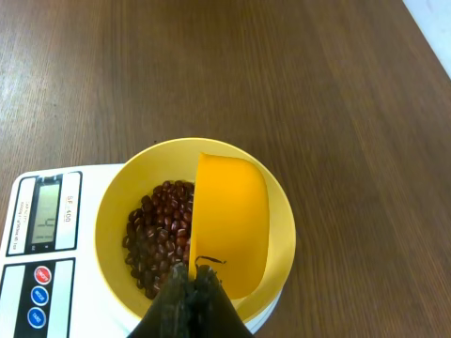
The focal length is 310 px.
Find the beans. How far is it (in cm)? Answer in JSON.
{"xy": [161, 234], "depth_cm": 21.0}
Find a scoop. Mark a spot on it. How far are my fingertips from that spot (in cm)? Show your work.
Where the fingertips would meet: pixel (194, 280), depth ≈ 9.5 cm
Scoop: pixel (230, 221), depth ≈ 11.7 cm
Forward = object depth − fingertip depth = 11.7 − 9.5 = 2.2 cm
Right of the fingertips ≈ 1.4 cm
Down from the fingertips ≈ -1.5 cm
Straight-line distance = √(forward² + right² + down²) = √(2.2² + 1.4² + (-1.5)²) = 3.0 cm
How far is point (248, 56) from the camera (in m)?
0.374
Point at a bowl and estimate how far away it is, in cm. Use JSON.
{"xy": [114, 203], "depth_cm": 19.9}
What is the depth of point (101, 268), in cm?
16.7
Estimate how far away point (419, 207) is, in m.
0.293
